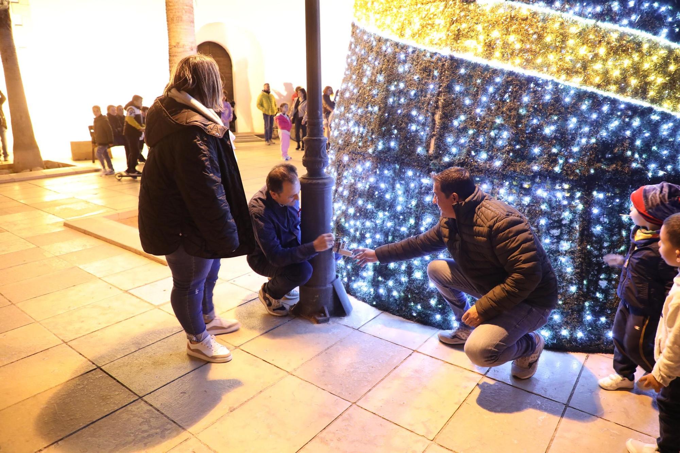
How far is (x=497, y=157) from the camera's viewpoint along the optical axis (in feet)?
9.82

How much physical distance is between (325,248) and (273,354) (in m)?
0.79

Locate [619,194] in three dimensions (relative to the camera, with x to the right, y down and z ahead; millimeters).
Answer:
(1755, -198, 2793)

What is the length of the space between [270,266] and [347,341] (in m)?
0.81

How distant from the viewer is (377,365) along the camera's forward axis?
287cm

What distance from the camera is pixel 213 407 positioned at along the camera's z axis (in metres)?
2.48

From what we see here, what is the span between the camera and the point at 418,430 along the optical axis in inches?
90.7

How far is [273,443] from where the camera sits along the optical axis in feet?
7.30

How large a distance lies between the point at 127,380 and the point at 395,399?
64.1 inches

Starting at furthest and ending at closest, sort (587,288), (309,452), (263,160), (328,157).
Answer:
(263,160) → (328,157) → (587,288) → (309,452)

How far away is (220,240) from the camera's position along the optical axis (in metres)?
2.50

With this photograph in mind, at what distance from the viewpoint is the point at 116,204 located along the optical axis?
24.0ft

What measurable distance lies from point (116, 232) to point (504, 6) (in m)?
4.90

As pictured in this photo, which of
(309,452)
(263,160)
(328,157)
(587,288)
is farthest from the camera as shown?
(263,160)

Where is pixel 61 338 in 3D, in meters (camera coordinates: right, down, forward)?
(-2.01, 0.81, 3.20)

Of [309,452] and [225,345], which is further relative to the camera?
[225,345]

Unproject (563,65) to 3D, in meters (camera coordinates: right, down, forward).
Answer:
(1.40, -1.01, 2.79)

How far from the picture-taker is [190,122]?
2.37 m

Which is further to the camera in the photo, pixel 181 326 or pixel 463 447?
pixel 181 326

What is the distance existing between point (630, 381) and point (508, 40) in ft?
7.27

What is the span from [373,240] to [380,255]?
56 centimetres

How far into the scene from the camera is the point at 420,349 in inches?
119

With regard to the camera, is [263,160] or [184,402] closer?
[184,402]
